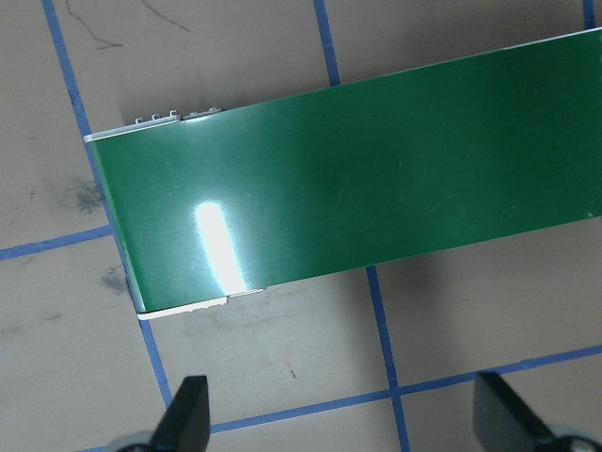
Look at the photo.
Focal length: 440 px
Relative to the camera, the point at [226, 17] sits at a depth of 40.1 cm.
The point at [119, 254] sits 44.1 cm from the camera.
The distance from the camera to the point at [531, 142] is 35.9 cm.
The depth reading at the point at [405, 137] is 35.7 cm.
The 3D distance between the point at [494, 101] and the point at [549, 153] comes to 6.5 cm.
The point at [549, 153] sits 36.1 cm from the camera.
